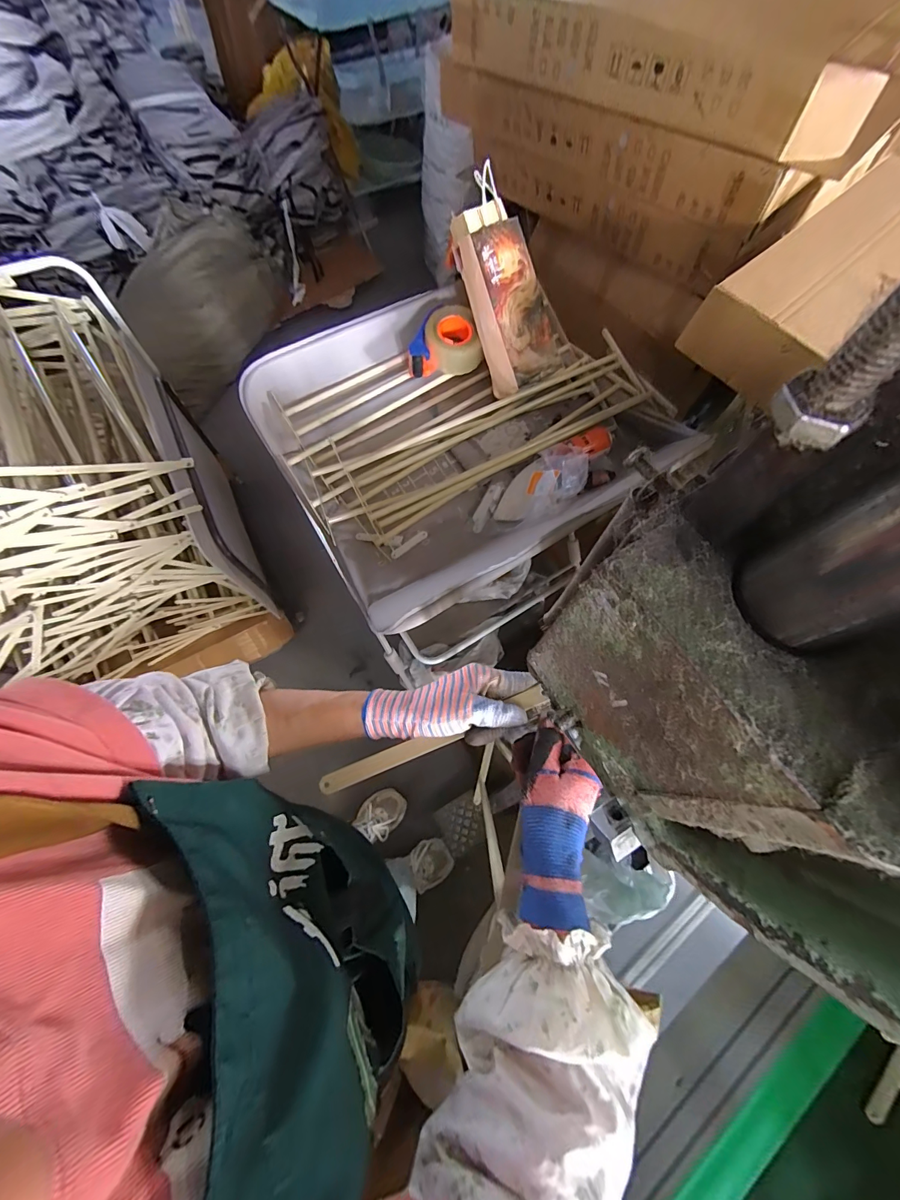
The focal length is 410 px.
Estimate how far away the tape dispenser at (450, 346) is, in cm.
89.3
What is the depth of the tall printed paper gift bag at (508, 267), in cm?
81.5
